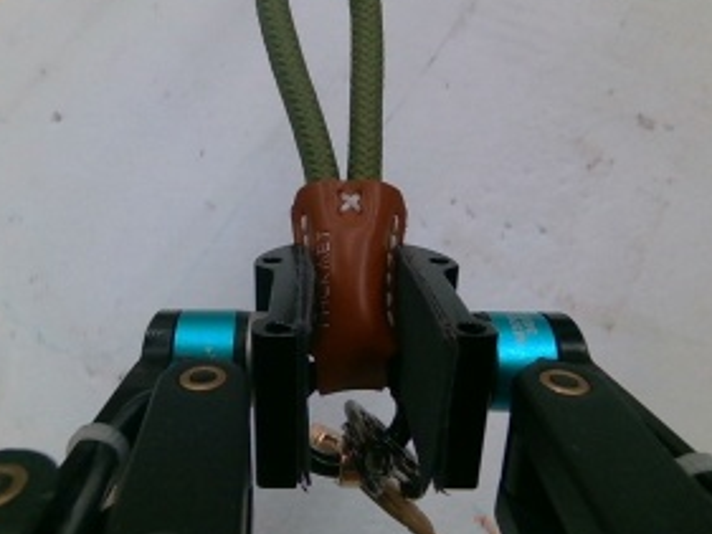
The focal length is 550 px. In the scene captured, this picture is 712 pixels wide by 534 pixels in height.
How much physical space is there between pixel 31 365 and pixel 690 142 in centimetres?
30.2

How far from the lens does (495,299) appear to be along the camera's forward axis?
231 millimetres

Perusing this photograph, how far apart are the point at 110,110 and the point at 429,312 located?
0.794 feet

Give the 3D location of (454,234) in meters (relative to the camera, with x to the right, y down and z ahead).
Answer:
(0.041, -0.014, 0.241)

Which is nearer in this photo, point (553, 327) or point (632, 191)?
point (553, 327)

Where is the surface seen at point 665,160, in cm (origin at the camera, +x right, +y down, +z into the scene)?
(13.4, -4.6, 25.3)

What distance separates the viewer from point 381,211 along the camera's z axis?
12.2 centimetres

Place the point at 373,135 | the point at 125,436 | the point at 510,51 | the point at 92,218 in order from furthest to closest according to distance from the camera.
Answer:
the point at 510,51 → the point at 92,218 → the point at 373,135 → the point at 125,436

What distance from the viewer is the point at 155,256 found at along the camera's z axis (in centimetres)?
23.8

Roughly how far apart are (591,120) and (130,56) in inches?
9.09

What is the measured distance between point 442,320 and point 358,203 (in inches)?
1.76

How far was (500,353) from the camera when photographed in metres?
0.09

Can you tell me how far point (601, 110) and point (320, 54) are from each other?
0.14m

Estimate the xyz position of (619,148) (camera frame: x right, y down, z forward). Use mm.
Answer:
(116, -53, 256)

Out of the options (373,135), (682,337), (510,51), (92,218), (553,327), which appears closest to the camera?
(553,327)

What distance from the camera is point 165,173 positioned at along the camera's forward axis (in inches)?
9.99

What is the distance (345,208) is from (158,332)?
0.171 feet

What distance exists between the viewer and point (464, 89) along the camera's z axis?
0.880ft

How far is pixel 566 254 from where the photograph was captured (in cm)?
23.8

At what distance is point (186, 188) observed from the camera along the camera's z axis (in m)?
0.25

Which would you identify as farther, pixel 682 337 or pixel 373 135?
pixel 682 337

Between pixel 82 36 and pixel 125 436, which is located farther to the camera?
pixel 82 36

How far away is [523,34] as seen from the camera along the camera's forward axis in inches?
11.03
